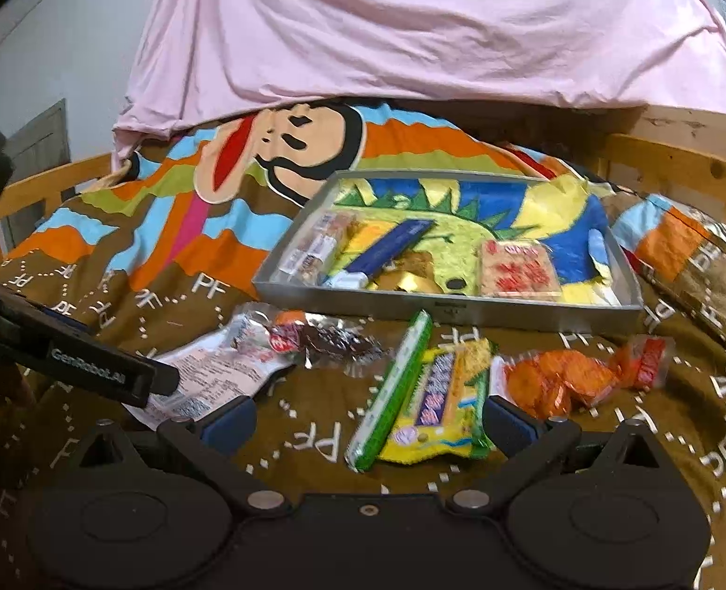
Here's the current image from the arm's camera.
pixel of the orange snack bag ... (x=576, y=374)
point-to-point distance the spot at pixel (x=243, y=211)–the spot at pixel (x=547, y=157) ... 498 mm
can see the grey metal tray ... yes
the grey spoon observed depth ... no grey spoon in view
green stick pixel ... (x=393, y=389)
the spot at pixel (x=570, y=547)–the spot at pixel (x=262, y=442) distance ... 178 mm
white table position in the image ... no white table in this image
